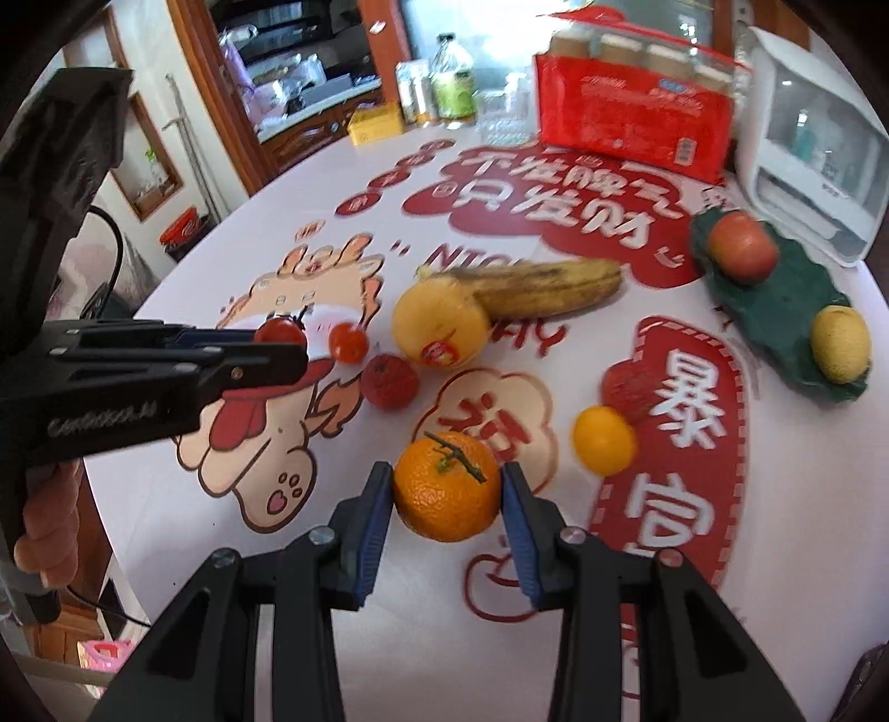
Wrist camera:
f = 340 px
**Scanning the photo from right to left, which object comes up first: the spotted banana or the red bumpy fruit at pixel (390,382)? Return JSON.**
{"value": "the spotted banana"}

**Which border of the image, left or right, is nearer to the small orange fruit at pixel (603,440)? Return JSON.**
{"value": "right"}

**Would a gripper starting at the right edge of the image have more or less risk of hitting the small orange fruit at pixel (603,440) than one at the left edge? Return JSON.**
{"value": "more"}

